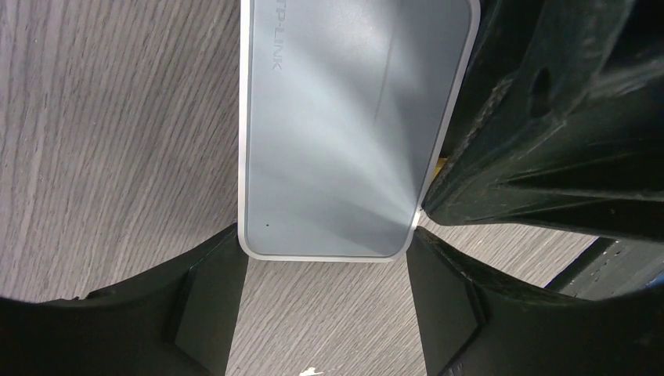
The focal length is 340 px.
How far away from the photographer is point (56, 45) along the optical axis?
0.347 feet

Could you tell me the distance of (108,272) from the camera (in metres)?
0.15

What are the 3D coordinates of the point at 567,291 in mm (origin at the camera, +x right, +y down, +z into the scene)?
(150, 66, 213)

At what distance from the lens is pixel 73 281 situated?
0.15 m

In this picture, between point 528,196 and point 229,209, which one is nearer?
point 528,196

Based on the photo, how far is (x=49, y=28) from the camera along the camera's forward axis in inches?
4.08

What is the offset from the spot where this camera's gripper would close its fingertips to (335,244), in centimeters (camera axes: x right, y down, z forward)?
(0.5, 0.4, -1.7)

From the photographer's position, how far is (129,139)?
124 millimetres

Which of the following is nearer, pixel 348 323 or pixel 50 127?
pixel 50 127

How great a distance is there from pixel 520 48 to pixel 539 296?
0.219 feet

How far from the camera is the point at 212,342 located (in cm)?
10.5

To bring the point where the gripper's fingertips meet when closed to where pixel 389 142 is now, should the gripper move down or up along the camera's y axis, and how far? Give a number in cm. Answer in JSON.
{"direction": "up", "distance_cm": 3.4}

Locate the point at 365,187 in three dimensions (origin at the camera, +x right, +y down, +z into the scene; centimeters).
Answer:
(1.2, 0.0, 12.1)

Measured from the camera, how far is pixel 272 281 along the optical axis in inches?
6.68

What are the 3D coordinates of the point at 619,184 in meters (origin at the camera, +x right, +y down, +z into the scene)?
(0.065, -0.001, 0.075)

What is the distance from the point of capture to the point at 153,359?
7.1 cm

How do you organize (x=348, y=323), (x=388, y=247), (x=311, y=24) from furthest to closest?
(x=348, y=323) → (x=388, y=247) → (x=311, y=24)

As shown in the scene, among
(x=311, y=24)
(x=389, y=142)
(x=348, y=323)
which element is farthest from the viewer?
(x=348, y=323)

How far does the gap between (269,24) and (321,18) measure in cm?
1.4

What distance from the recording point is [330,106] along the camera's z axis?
0.10 m

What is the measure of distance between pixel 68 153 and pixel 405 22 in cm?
12.6

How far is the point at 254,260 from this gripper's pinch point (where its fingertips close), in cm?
3.9

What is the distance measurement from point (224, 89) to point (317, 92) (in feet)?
0.13

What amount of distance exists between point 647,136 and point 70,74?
160 millimetres

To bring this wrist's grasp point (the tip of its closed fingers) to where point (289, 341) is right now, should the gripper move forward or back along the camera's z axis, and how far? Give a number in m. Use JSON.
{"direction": "forward", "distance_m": 0.045}

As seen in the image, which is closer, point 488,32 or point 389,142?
point 488,32
